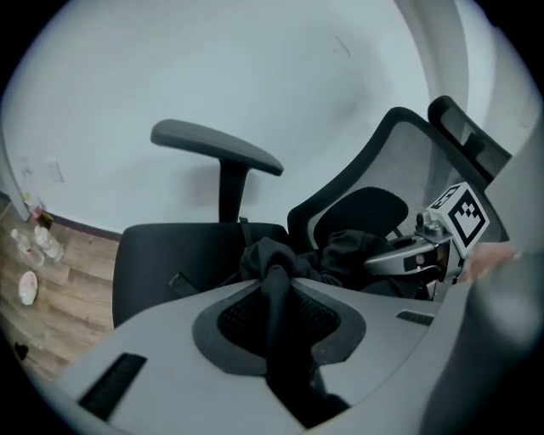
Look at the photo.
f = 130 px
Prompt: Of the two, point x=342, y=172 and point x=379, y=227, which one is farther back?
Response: Point x=342, y=172, by depth.

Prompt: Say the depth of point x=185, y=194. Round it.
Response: I'd say 36cm.

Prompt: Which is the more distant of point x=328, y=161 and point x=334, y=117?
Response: It's point x=328, y=161.

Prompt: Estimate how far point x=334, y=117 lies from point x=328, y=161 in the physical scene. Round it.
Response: Looks like 15cm.

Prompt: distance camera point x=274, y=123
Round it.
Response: Approximately 28cm.

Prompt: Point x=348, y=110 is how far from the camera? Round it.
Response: Close to 28cm.

